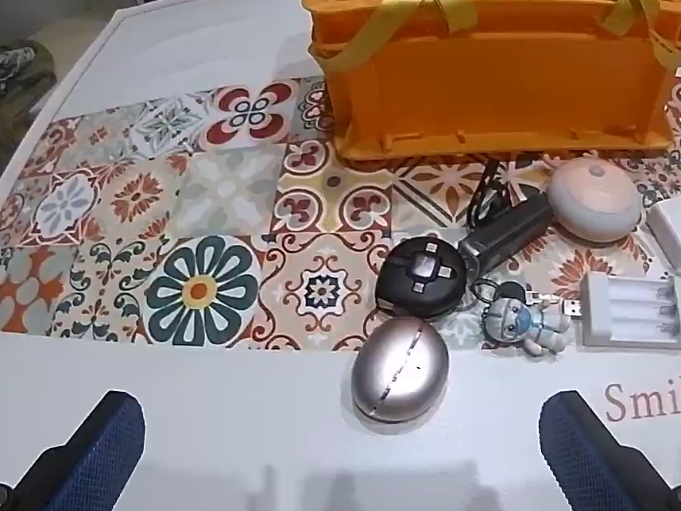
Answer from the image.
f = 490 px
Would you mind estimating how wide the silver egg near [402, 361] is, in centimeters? 5.1 cm
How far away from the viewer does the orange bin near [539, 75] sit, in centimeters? 31.1 cm
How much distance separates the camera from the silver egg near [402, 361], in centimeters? 26.5 cm
